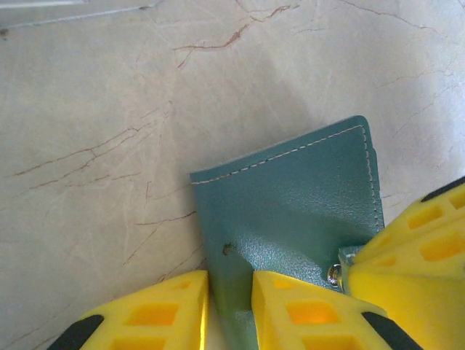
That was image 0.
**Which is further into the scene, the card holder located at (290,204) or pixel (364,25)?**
pixel (364,25)

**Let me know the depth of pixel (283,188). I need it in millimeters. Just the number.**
92

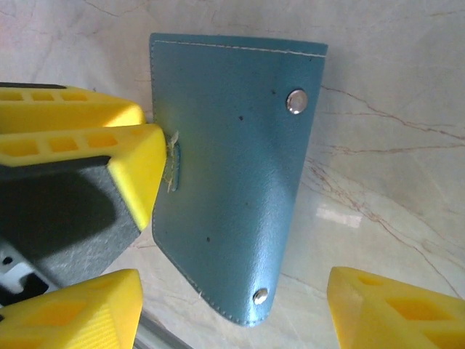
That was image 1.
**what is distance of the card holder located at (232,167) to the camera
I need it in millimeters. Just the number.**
96

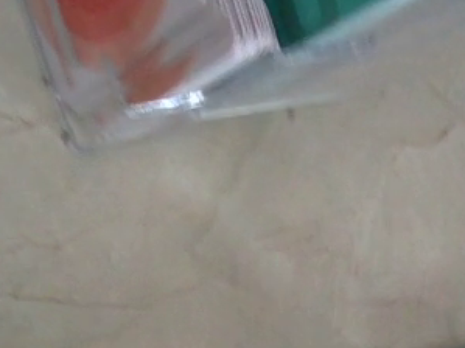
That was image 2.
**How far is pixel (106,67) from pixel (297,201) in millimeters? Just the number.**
65

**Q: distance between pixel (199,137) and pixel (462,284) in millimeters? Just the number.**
98

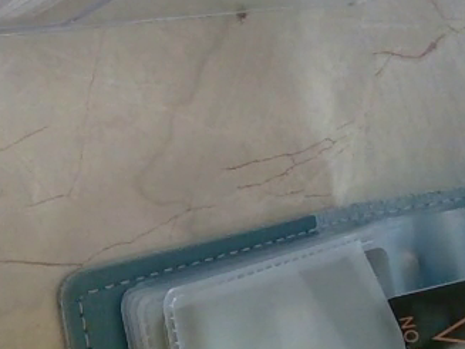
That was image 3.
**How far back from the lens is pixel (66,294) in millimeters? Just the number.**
90

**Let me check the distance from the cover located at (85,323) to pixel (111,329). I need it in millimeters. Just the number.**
5

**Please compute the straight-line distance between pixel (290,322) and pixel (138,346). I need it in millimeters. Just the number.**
29

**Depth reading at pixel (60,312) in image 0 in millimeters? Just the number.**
73

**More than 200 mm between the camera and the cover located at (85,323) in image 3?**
No

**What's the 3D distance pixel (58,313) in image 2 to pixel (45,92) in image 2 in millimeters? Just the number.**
52

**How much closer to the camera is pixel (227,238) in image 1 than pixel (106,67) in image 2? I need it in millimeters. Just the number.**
32

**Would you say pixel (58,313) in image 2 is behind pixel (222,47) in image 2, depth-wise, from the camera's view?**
Yes

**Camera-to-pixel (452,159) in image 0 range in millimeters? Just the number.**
187

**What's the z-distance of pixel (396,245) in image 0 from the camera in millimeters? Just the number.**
84

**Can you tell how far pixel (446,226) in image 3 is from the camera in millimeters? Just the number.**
145

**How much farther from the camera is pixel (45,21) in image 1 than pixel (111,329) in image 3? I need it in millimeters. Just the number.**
94

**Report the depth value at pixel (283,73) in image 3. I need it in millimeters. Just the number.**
125

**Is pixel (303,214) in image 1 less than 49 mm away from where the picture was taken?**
No

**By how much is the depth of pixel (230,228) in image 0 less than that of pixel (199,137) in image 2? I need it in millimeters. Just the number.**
80

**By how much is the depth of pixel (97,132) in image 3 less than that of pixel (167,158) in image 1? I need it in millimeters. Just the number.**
28

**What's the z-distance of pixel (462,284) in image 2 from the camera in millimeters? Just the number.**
191

